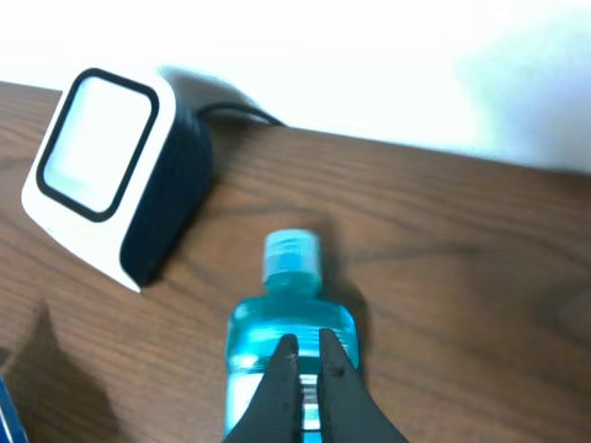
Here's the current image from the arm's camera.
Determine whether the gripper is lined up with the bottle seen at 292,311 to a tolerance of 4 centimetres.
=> No
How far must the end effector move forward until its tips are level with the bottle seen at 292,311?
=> 3.7 inches
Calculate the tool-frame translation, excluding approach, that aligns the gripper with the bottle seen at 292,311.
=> Left: 0.1 inches / down: 2.2 inches
